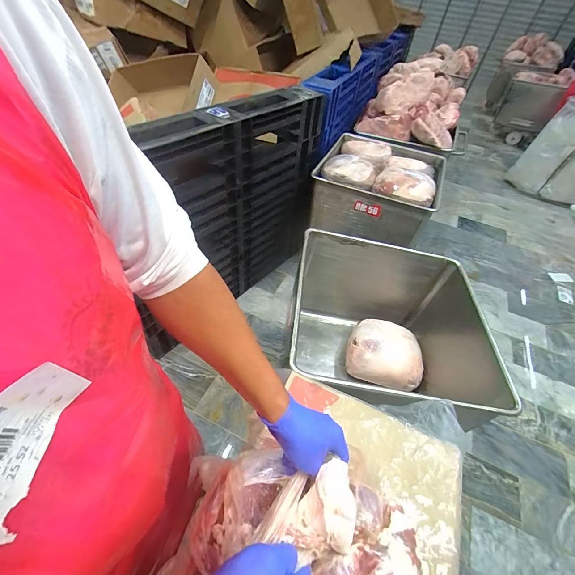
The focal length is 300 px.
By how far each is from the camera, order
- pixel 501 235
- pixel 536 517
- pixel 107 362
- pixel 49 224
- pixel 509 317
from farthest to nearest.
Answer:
pixel 501 235 > pixel 509 317 > pixel 536 517 > pixel 107 362 > pixel 49 224

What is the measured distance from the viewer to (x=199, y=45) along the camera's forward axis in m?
2.131

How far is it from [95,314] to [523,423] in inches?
69.72

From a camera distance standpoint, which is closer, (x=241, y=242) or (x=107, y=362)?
(x=107, y=362)

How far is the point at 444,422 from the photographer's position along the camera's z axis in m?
0.701

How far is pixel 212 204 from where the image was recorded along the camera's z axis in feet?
4.019

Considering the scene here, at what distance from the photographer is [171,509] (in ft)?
2.478

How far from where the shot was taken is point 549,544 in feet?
3.534

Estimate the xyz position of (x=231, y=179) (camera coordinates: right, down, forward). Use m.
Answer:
(-0.236, -0.455, 1.265)

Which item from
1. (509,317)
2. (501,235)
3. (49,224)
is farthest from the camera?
(501,235)

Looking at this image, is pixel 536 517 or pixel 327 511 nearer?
pixel 327 511

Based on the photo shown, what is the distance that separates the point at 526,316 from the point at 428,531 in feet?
5.573

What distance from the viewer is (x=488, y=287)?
189.7cm

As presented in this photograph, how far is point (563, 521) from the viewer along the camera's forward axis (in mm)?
1124

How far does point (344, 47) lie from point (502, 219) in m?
1.691

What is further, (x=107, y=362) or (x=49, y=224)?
(x=107, y=362)

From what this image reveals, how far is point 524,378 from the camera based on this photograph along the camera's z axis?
1484mm

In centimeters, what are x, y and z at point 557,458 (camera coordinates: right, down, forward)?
(112.8, 71.2, 125.4)

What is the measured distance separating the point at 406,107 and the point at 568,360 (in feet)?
5.432

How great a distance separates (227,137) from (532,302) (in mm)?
1939

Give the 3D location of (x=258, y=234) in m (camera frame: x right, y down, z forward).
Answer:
(-0.159, -0.289, 1.653)

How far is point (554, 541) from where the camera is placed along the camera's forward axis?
1.086m

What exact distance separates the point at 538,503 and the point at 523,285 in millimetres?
1259
